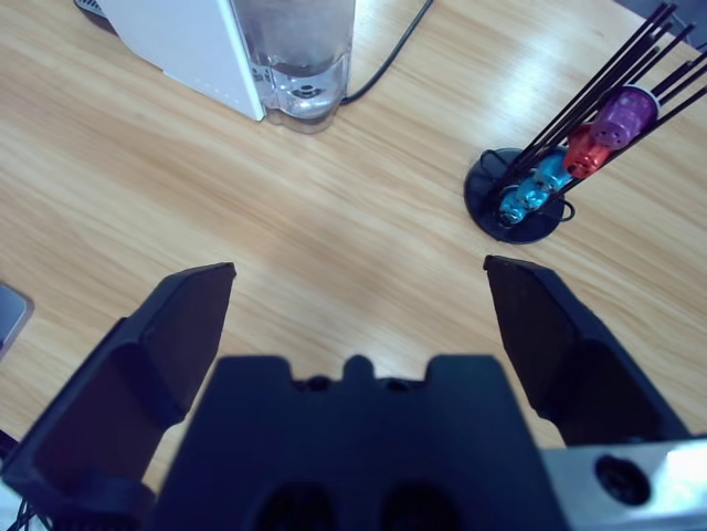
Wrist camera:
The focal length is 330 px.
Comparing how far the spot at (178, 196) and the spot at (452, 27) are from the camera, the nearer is the spot at (178, 196).
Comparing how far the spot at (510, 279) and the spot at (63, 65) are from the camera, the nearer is the spot at (510, 279).
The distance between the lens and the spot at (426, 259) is 34.4 cm.
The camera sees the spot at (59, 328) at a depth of 30.0 cm.
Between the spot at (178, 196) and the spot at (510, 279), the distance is 34.0 cm.
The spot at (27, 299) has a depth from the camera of 30.2 cm.
